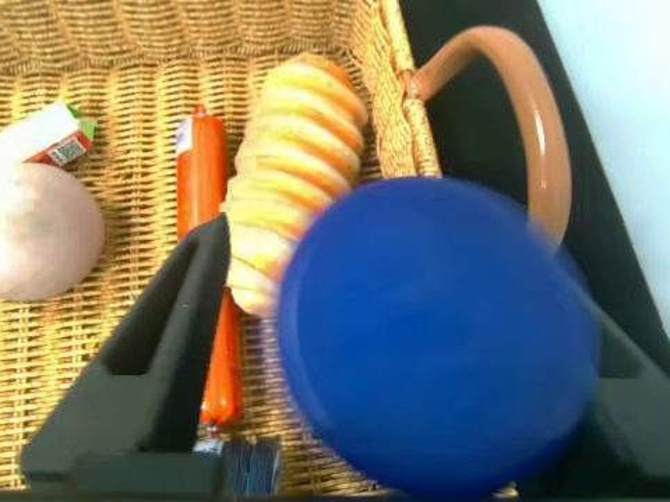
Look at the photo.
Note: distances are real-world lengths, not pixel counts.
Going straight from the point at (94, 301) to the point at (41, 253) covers 44 mm.
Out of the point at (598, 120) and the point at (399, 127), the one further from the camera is the point at (598, 120).
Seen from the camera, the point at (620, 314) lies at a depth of 264 mm.
